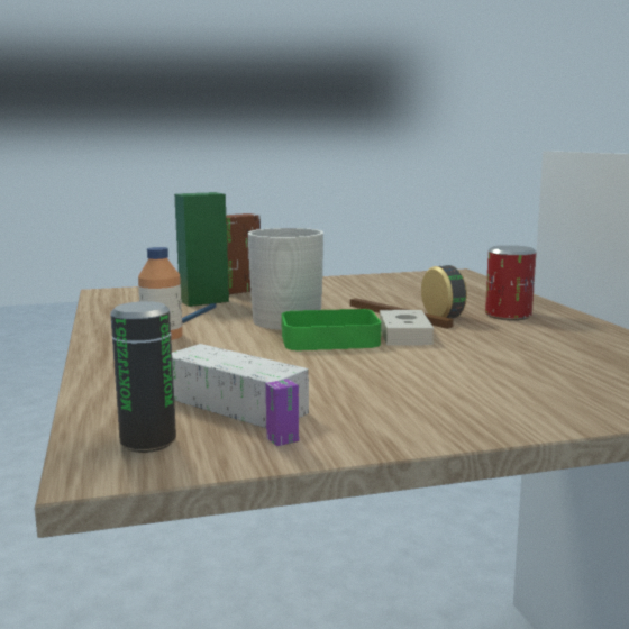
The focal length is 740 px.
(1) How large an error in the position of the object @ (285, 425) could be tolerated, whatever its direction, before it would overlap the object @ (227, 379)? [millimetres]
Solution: Approx. 15 mm.
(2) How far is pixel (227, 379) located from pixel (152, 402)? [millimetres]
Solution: Approx. 107 mm.
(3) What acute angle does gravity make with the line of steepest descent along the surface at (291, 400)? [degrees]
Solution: Approx. 0 degrees.
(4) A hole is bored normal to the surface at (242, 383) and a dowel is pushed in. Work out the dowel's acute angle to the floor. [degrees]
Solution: Approx. 0 degrees.
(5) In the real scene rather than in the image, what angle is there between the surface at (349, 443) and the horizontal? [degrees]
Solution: Approx. 0 degrees.
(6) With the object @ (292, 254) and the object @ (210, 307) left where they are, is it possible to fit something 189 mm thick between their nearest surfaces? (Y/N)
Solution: N.
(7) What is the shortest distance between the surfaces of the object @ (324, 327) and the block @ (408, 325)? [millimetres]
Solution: Approx. 7 mm.
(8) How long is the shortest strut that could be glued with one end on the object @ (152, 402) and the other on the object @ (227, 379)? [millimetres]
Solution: Approx. 67 mm.
